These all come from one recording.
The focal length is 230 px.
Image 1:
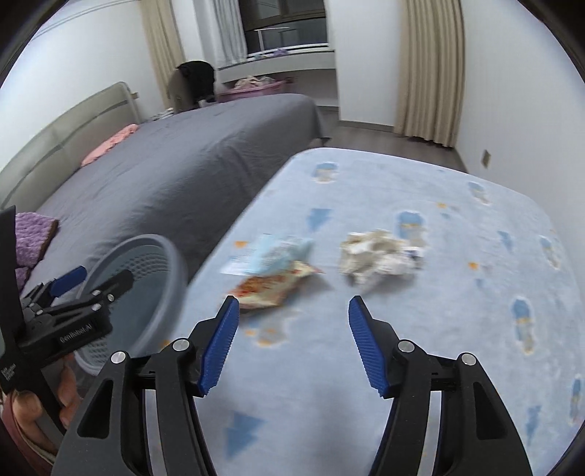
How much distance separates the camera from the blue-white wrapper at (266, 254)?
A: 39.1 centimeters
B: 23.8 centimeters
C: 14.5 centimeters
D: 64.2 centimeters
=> B: 23.8 centimeters
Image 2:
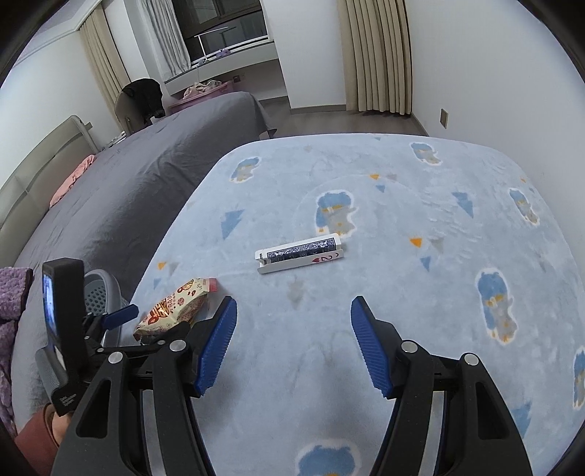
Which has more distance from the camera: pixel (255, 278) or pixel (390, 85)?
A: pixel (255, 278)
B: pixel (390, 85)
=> B: pixel (390, 85)
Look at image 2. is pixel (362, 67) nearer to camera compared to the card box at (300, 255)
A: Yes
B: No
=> B: No
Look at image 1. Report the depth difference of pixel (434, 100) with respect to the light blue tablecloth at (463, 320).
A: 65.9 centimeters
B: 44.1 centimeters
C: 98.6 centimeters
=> C: 98.6 centimeters
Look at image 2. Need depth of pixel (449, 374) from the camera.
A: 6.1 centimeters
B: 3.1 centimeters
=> A: 6.1 centimeters
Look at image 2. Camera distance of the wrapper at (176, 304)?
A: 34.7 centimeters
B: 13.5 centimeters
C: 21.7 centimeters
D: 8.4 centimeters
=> C: 21.7 centimeters
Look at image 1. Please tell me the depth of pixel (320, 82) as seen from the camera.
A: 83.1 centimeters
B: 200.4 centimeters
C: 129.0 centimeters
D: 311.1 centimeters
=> B: 200.4 centimeters
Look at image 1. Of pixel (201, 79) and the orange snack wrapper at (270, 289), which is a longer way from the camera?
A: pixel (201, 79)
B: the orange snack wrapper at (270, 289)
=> A: pixel (201, 79)
